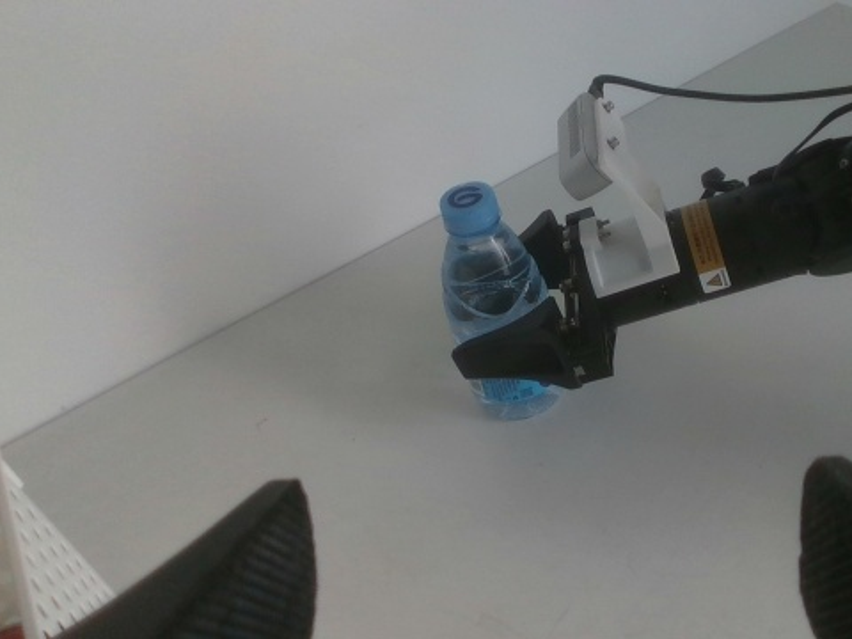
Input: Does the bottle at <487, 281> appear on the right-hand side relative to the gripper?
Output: Nope
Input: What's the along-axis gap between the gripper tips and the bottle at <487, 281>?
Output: 0.320 metres
